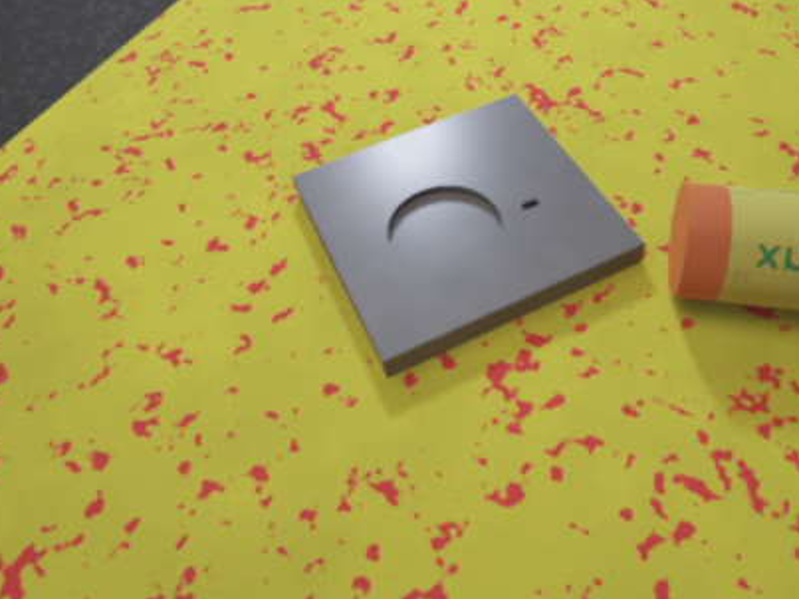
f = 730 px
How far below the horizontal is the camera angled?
55 degrees
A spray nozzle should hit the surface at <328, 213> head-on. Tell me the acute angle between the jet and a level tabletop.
90 degrees
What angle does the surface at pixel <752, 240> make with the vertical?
55 degrees
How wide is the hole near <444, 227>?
5 centimetres
